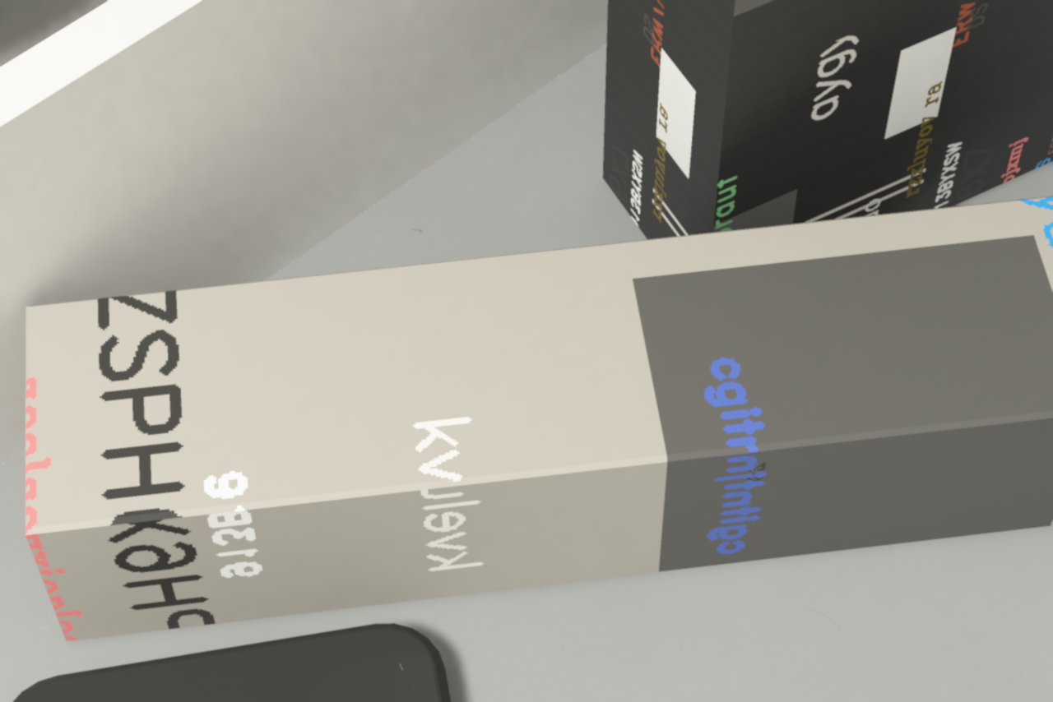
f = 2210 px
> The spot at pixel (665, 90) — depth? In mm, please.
373 mm
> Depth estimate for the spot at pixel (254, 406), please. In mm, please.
348 mm
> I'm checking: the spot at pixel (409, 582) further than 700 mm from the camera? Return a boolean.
false
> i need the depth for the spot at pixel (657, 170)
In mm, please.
392 mm
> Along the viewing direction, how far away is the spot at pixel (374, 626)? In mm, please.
357 mm
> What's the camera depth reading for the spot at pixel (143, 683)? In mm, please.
351 mm
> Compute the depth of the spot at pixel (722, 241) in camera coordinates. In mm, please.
366 mm
